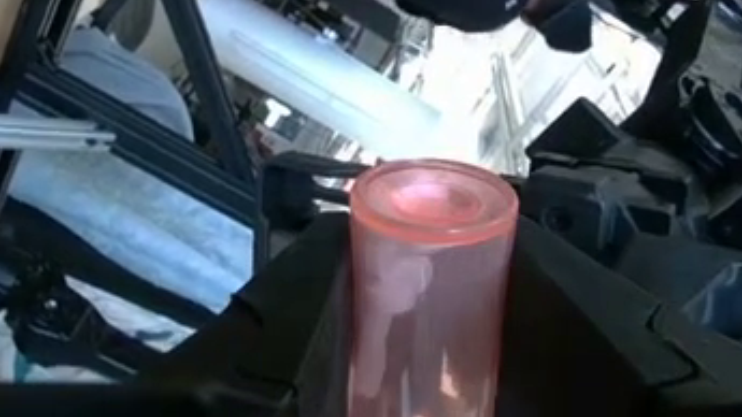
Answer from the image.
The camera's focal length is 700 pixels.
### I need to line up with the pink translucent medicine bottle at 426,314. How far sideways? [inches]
left 0.1 inches

